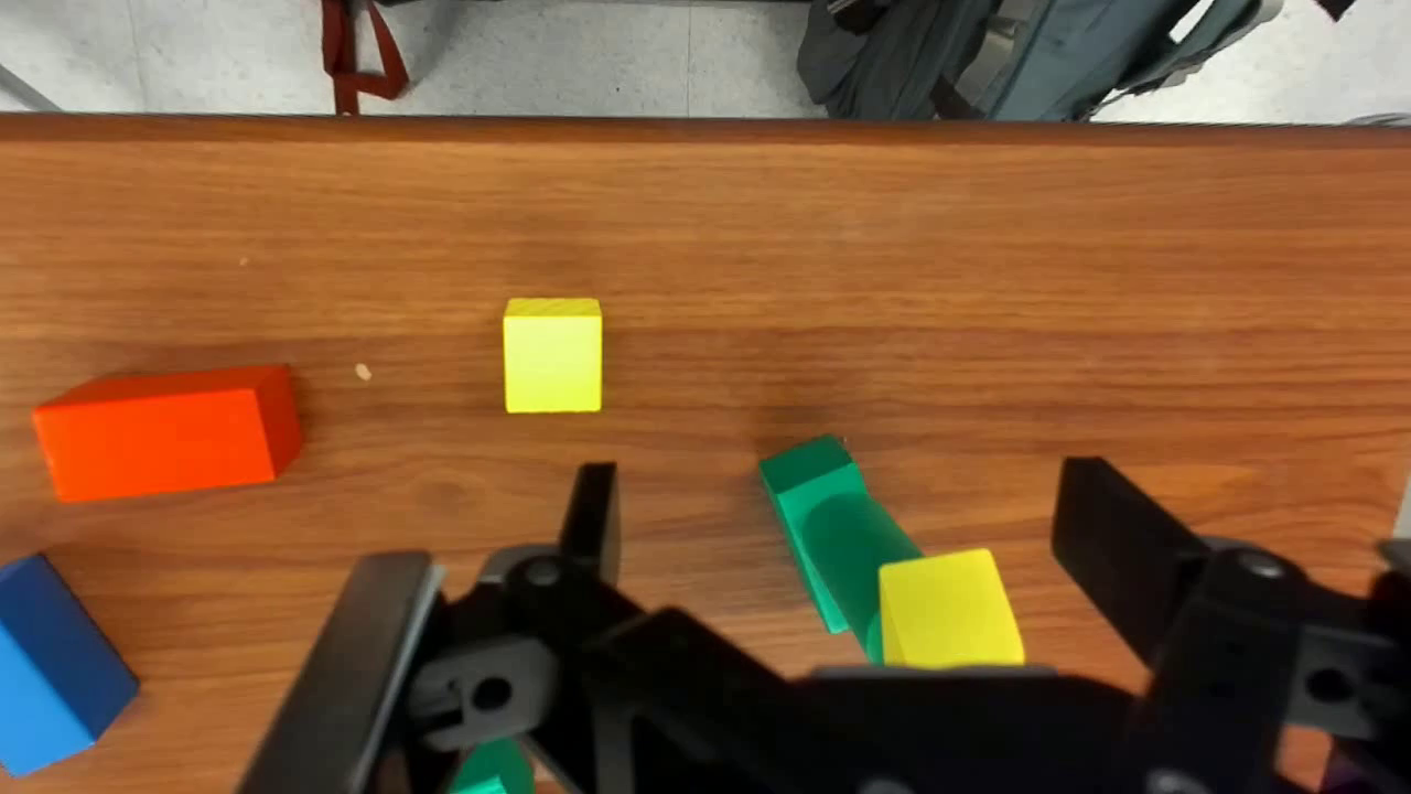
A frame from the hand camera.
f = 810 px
Which side of the yellow cube @ [551, 323] is the orange-red block @ [189, 431] on in the image, left or right? -> Left
Would the yellow cube @ [551, 323] be narrow enough to fit between fingers spread 5.1cm apart? -> Yes
